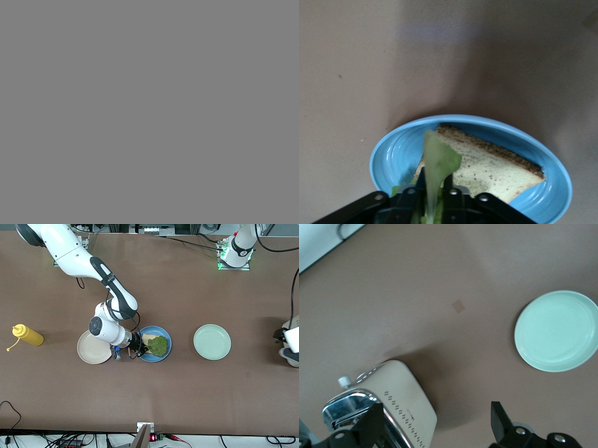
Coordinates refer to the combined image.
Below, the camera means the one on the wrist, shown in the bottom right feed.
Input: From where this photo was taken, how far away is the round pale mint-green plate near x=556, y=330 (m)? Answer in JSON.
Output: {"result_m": 0.445}
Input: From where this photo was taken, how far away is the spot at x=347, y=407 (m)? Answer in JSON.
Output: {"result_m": 0.367}
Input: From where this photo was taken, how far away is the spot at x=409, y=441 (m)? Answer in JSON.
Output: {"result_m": 0.383}
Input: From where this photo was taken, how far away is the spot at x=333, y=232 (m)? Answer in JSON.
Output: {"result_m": 0.428}
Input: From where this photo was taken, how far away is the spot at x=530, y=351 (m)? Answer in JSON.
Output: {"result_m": 0.465}
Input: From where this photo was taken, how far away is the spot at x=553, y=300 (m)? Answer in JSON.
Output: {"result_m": 0.424}
